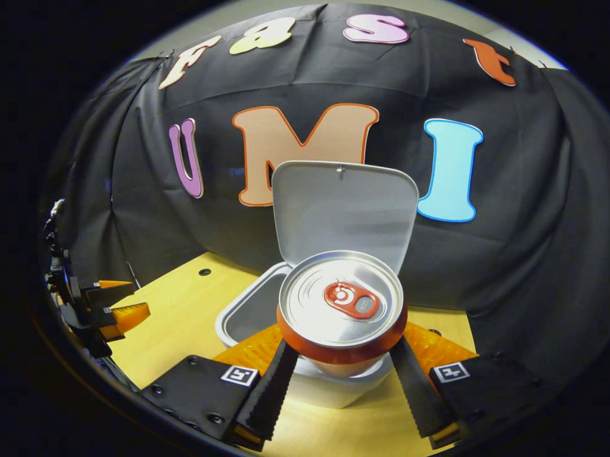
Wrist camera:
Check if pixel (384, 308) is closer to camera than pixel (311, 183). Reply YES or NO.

YES

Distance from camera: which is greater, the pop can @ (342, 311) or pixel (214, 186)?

pixel (214, 186)

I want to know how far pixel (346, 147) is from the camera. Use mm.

413 millimetres

